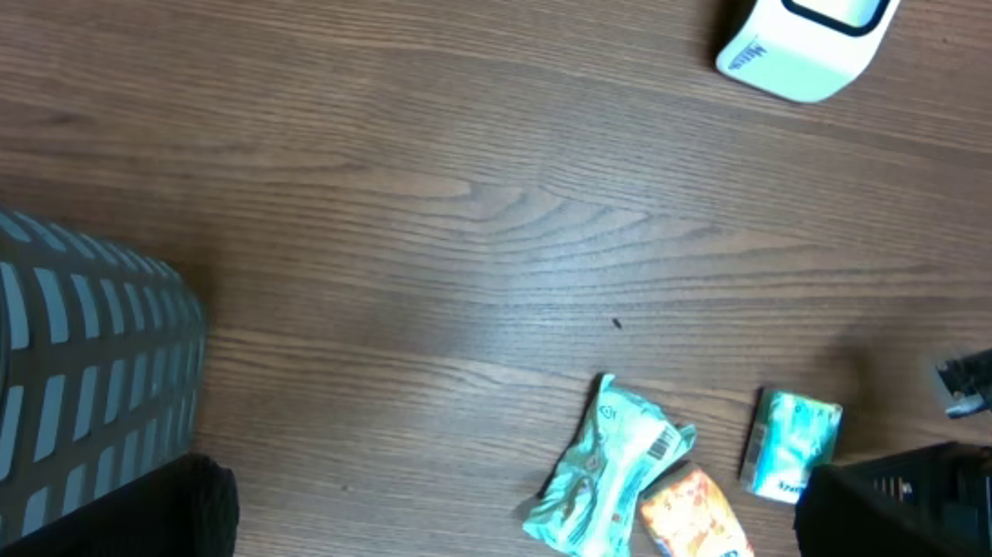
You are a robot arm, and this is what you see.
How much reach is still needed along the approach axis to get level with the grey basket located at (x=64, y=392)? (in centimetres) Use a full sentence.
Depth-wise, along the approach, the grey basket located at (x=64, y=392) lies in front of the fingers by 8.5 centimetres.
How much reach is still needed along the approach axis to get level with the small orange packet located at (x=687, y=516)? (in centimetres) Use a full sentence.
Depth-wise, along the approach, the small orange packet located at (x=687, y=516) lies in front of the fingers by 22.1 centimetres.
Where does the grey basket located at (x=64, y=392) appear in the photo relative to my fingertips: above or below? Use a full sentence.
In the photo, the grey basket located at (x=64, y=392) is above the fingertips.
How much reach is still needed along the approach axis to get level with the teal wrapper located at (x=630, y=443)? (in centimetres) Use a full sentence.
Depth-wise, along the approach, the teal wrapper located at (x=630, y=443) lies in front of the fingers by 23.8 centimetres.
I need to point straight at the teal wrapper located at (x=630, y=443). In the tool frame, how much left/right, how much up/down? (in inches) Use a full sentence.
To line the gripper up with the teal wrapper located at (x=630, y=443) in its own frame, it should move 3.1 inches right and 7.8 inches down.
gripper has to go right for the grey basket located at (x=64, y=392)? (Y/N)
N
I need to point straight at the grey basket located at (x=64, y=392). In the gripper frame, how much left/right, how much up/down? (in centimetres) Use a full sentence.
To line the gripper up with the grey basket located at (x=64, y=392) in its own frame, it should move 14.6 centimetres left and 4.5 centimetres down.
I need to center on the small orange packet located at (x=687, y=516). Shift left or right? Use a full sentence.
Relative to my fingers, the small orange packet located at (x=687, y=516) is on my right.
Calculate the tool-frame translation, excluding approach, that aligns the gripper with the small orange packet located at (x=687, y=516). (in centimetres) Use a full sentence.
In the end effector's frame, pointing the fingers straight at the small orange packet located at (x=687, y=516) calls for a shift of 11.9 centimetres right and 24.8 centimetres down.
